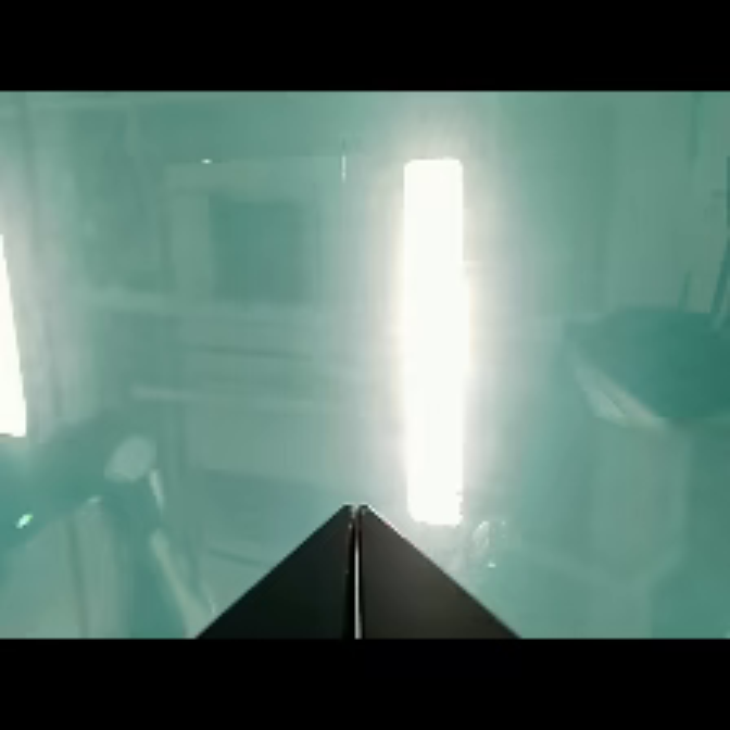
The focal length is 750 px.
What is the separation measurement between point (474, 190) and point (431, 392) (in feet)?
0.239

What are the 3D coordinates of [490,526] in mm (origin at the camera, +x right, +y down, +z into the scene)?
(65, 45, 280)

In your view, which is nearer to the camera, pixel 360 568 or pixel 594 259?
pixel 360 568

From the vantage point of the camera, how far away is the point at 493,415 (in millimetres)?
268

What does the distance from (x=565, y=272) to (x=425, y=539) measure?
0.376 feet

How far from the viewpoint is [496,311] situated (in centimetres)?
25.8

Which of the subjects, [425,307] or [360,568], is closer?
[360,568]

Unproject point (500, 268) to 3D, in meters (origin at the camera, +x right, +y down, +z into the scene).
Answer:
(0.062, -0.047, 0.254)

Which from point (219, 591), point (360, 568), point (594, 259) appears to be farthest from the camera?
point (219, 591)

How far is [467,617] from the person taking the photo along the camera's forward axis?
11.1cm

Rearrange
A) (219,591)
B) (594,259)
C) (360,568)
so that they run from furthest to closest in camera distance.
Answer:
(219,591), (594,259), (360,568)

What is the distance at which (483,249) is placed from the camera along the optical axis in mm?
255

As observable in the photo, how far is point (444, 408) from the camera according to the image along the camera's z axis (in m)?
0.276

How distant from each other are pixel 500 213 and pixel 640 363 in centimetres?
6.7

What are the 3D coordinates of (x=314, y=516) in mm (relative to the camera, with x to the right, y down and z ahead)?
(-1, 47, 314)

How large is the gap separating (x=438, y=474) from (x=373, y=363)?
0.049 metres

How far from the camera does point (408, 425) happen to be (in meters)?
0.284

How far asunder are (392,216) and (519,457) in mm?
98

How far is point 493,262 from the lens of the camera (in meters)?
0.254

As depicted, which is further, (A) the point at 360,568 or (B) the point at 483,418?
(B) the point at 483,418

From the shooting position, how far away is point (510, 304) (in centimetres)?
25.6

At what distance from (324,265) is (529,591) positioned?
0.145 meters

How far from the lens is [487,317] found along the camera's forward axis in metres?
0.260
